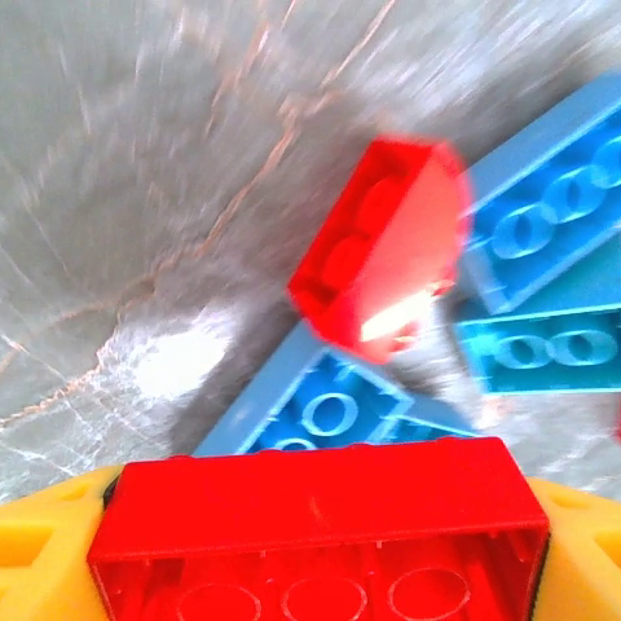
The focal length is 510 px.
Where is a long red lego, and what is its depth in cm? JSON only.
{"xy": [430, 529], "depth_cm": 6.9}
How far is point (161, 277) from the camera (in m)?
0.129
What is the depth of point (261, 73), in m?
0.118
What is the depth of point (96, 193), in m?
0.118
